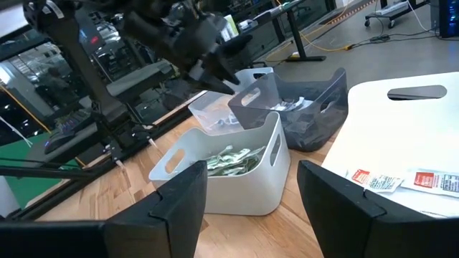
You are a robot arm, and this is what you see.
(1) Which direction, right or left, takes the gripper farther from the dark bin @ <311, 124>?
a: left
b: right
Solution: a
(2) If the gripper's fingertips can travel only 34 centimeters, is the white bin @ <242, 194> within reach?
a: No
b: Yes
Solution: b
(3) If the dark bin @ <311, 124> were slid to the white bin @ <242, 194>, which way would it move in the image, down or up?
a: up
b: down
Solution: b
(4) do the fingertips overshoot the dark bin @ <311, 124> when the gripper goes 60 centimeters forward?
a: Yes
b: No
Solution: a
